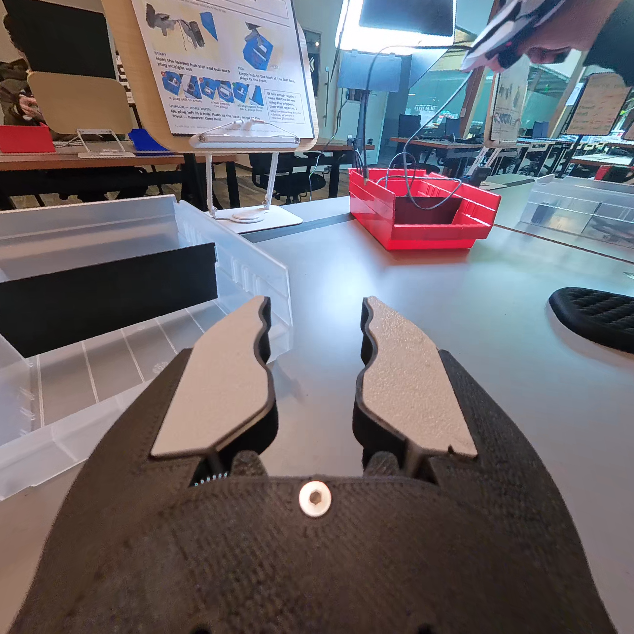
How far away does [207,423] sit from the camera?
0.067 meters

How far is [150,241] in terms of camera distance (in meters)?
0.384

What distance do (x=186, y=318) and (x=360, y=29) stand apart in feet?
1.951

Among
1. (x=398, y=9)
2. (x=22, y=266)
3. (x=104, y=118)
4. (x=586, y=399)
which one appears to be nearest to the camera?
(x=586, y=399)

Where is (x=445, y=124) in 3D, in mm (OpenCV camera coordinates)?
(2007, -3014, 4161)

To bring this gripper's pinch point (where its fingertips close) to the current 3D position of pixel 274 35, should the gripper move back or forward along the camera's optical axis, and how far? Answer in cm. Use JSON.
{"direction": "forward", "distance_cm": 35.2}

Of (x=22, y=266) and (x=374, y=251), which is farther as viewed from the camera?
(x=374, y=251)

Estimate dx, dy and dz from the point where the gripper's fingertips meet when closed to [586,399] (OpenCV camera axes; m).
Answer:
(0.257, 0.087, 0.110)

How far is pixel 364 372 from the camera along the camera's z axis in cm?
8.4

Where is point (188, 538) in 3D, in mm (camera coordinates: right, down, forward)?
(-22, 37, 45)

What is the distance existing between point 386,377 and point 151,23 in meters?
0.613

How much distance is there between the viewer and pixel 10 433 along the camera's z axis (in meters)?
0.174

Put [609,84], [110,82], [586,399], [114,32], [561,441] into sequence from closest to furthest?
[561,441] → [586,399] → [114,32] → [110,82] → [609,84]

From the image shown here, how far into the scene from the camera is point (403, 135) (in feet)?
11.172

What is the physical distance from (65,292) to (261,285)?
17.2cm

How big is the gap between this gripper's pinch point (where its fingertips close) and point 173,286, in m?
0.225

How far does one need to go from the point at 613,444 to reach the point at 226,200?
3.759 meters

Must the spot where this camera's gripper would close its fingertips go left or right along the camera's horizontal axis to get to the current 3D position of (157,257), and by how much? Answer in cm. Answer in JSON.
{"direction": "left", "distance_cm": 16.3}

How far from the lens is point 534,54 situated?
413 mm

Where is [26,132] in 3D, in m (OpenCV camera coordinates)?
(-1.287, -0.820, 1.180)

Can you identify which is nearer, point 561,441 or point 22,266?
point 561,441

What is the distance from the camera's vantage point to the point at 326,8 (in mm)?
4095

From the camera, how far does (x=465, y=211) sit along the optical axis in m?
0.565

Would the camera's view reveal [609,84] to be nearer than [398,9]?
No

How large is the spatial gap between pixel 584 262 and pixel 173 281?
71.9 cm

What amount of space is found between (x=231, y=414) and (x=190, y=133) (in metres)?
0.533

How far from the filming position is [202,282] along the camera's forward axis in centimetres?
31.9
